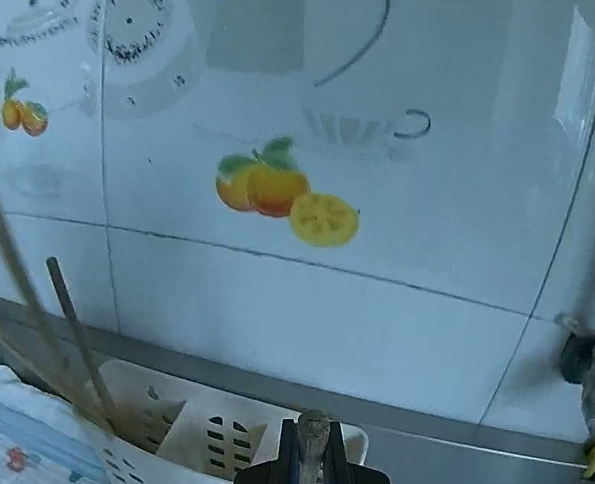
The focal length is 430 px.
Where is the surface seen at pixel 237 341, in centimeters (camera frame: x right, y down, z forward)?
(-4.9, 7.9, 33.7)

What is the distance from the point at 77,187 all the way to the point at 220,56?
16.2 centimetres

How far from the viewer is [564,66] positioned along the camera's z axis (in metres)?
0.204

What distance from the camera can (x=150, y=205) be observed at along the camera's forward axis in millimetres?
310

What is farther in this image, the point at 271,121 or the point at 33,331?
the point at 33,331

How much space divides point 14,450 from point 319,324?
35.0 centimetres

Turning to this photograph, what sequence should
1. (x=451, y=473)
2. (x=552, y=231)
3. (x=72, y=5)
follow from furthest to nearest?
(x=451, y=473) > (x=72, y=5) > (x=552, y=231)

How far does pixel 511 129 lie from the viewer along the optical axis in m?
0.228

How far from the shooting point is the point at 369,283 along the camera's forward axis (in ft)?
0.948

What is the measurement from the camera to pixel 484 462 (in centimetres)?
28.8

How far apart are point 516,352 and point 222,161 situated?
0.247 m

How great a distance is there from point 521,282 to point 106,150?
31.3cm

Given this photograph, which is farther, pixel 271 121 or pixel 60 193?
pixel 60 193

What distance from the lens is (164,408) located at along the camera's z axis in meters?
0.292

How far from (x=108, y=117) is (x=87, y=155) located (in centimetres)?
3.8

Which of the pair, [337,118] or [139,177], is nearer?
[337,118]

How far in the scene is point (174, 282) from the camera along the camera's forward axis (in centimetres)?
33.1

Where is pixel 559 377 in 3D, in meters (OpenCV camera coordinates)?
(0.202, 0.095, 0.272)

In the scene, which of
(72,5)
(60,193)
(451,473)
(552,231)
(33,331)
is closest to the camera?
(552,231)

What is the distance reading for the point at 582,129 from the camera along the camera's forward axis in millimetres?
213

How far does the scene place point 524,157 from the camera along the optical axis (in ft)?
0.758

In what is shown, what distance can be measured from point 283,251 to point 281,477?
21.6 cm

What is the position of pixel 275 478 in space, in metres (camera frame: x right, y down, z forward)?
(-0.005, 0.052, 0.085)
